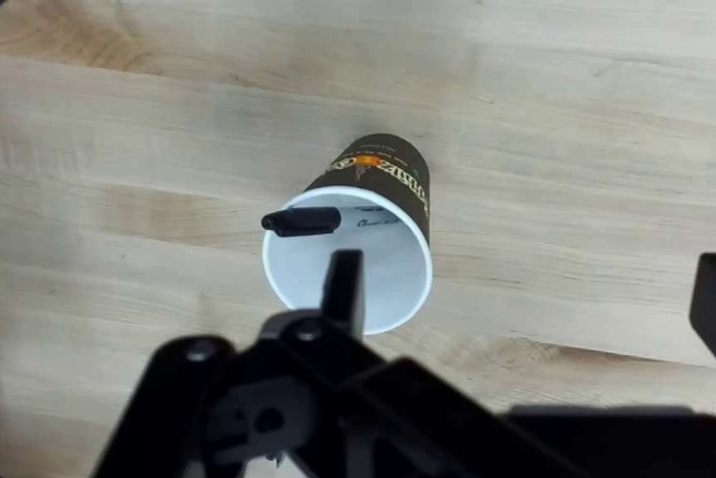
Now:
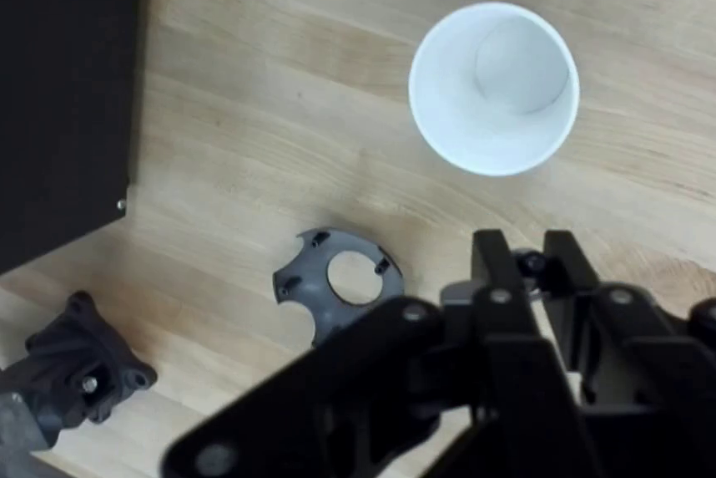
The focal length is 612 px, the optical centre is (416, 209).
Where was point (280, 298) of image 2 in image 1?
hidden
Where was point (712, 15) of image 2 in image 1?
[477, 136]
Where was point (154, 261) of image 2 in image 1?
[35, 420]
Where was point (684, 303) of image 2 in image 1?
[527, 371]
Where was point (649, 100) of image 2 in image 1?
[445, 214]
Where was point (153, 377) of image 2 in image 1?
out of view
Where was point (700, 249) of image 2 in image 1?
[527, 327]
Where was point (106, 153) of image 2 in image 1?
out of view
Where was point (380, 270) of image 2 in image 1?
hidden
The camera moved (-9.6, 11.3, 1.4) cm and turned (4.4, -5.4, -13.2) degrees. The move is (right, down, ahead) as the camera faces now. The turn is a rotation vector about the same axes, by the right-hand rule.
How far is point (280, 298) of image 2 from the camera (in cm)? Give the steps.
Same point in image 1: hidden, so can't triangulate
Depth ≈ 50.8 cm
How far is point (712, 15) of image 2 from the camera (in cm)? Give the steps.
Same point in image 1: (477, 136)
Lens distortion: small
With the camera's turn undone = (477, 136) rotated by (-4.4, 5.4, 13.2) degrees = (545, 205)
Shift in y = 205 - 15 = 190 px
Pixels from centre = 205 - 209 = -4 px
Depth = (focal length × move down - pixels from centre × move ahead) / shift = (612 × 11.3 - (-4) × 1.4) / 190 = (6915.6 - (-5.6)) / 190 = 6921.2 / 190 = 36.4 cm
